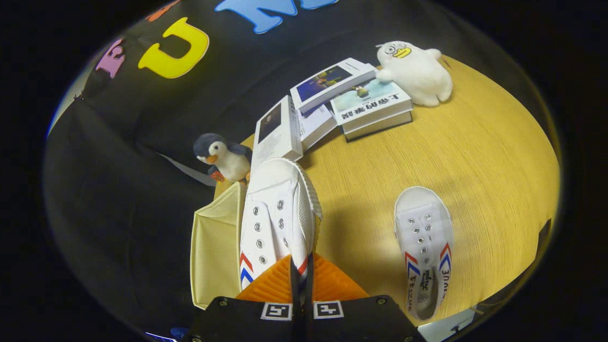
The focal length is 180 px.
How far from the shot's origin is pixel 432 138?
0.283m

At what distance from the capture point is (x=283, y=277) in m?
0.096

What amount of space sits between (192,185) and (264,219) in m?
1.053

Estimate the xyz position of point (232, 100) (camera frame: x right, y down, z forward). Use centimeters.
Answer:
(-31.1, -36.5, 68.5)

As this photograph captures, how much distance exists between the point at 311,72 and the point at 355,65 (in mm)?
268

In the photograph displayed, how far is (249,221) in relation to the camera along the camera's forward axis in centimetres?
15.3

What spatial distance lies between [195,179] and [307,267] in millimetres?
1128

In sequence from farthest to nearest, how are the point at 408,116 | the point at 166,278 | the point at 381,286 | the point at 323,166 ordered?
the point at 166,278 > the point at 323,166 > the point at 408,116 > the point at 381,286

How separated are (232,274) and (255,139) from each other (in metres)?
0.456

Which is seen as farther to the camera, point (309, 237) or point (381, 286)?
point (381, 286)

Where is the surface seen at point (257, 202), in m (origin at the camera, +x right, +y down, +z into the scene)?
(-0.042, 0.033, 0.156)

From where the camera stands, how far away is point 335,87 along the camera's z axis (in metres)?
0.394

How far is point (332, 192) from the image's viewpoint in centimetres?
37.6

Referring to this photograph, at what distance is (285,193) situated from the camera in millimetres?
141

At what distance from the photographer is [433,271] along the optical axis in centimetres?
14.9

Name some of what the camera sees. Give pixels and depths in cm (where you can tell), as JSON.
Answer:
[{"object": "upright white book", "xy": [276, 130], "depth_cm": 46.7}, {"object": "white duck plush", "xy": [416, 71], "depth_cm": 25.2}, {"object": "yellow wooden table", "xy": [491, 163]}, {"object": "white canvas shoe", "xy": [278, 212], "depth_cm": 13.9}, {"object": "open cream storage box", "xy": [215, 244], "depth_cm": 35.1}, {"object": "penguin plush", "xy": [222, 157], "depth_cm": 49.7}]

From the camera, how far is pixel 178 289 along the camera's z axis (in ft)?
1.756

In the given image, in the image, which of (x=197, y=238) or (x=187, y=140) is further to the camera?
(x=187, y=140)
